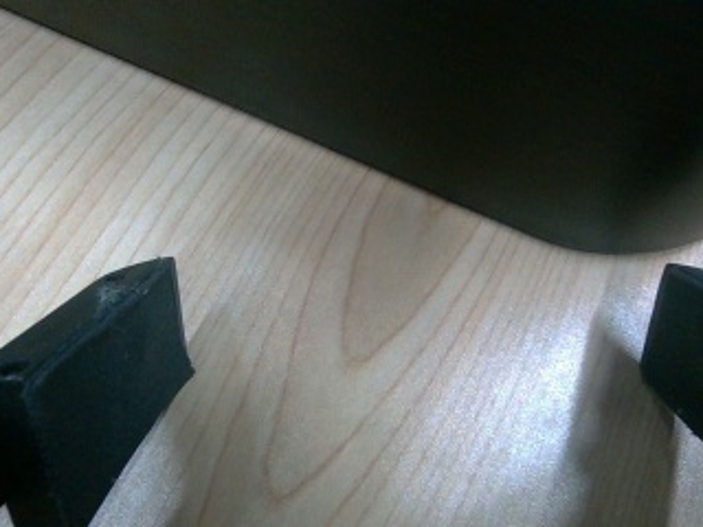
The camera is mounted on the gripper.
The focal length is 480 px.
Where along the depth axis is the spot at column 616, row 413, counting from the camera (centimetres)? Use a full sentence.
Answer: The camera sees the spot at column 616, row 413 at a depth of 9.1cm.
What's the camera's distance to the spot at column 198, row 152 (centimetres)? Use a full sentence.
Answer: From the viewpoint of this photo, the spot at column 198, row 152 is 11.9cm away.
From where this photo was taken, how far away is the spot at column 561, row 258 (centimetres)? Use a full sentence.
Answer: The range from the camera to the spot at column 561, row 258 is 10.5cm.
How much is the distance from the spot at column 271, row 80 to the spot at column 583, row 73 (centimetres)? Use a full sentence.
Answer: A string stretched from the spot at column 271, row 80 to the spot at column 583, row 73 would measure 6.5cm.
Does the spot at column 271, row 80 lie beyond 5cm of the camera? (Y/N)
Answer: Y
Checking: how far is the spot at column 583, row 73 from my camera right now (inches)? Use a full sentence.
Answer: The spot at column 583, row 73 is at a depth of 2.7in.
